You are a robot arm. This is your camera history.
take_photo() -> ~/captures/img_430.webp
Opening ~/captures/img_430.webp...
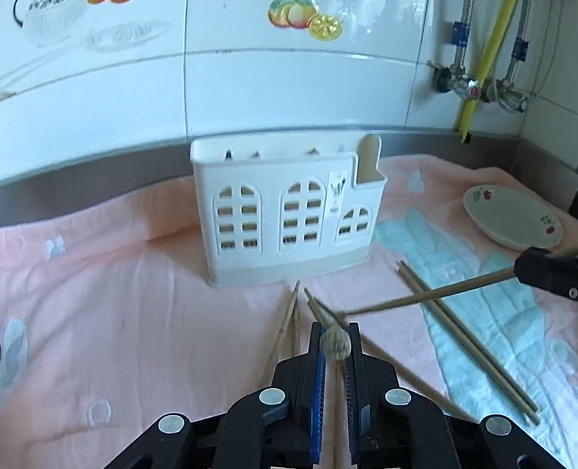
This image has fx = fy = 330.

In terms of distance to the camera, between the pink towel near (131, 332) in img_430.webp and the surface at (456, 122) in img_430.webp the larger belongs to the surface at (456, 122) in img_430.webp.
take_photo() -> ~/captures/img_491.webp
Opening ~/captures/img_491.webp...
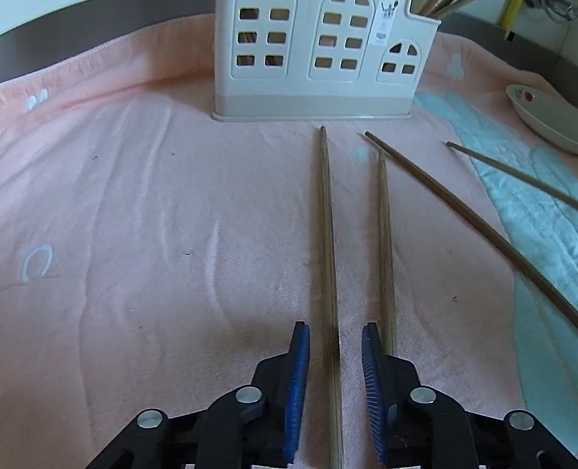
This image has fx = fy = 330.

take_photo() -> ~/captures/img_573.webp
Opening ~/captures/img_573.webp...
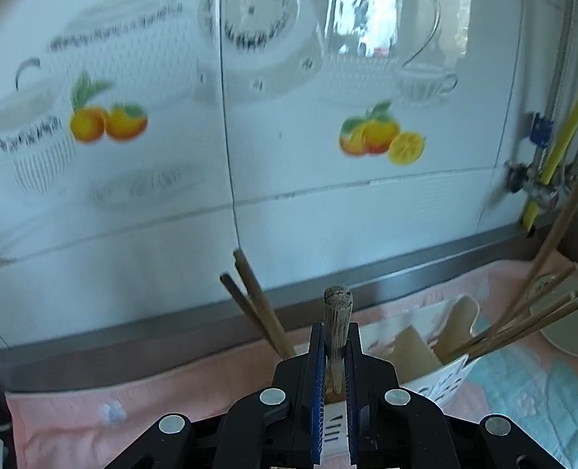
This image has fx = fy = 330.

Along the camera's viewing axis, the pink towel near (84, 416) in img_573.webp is 30.0 cm out.
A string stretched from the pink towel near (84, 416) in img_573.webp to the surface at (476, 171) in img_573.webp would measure 58.2 cm.
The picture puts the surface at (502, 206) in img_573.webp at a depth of 40.7 cm.
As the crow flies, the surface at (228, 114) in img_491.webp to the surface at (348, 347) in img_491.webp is 20.8 cm.
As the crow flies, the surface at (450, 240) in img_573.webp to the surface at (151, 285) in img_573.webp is 37.4 cm.
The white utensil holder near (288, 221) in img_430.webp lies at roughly 31.2 cm from the camera.
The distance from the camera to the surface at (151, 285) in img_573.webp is 30.2 cm.
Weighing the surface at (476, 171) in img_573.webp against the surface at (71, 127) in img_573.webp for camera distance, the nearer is the surface at (71, 127) in img_573.webp.
